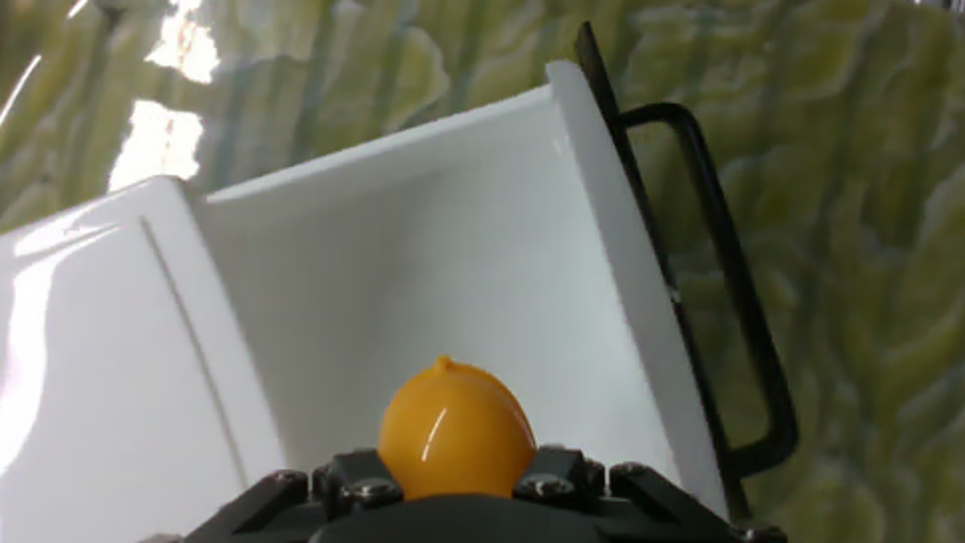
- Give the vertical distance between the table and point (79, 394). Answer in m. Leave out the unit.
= 0.200
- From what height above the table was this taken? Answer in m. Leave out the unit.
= 0.475
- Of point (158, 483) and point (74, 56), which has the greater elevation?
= point (158, 483)
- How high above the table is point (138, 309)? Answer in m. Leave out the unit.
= 0.200
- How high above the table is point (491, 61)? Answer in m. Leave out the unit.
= 0.000
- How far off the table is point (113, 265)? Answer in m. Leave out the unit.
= 0.200
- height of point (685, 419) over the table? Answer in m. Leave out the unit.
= 0.188
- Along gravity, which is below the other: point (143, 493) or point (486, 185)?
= point (486, 185)
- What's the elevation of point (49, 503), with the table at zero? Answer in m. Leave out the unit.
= 0.201
